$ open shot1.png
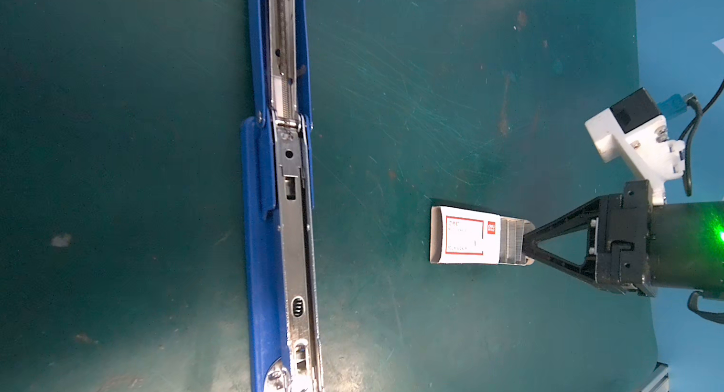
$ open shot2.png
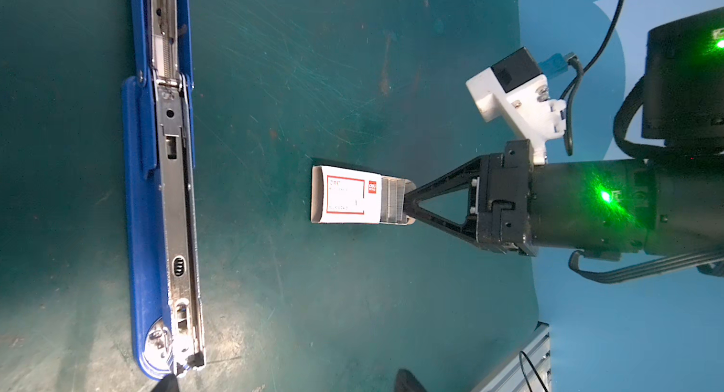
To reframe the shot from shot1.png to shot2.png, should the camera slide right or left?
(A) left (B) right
(B) right
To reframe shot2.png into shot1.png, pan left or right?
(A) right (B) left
(B) left
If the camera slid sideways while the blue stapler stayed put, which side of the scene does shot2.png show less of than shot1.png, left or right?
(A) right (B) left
(B) left
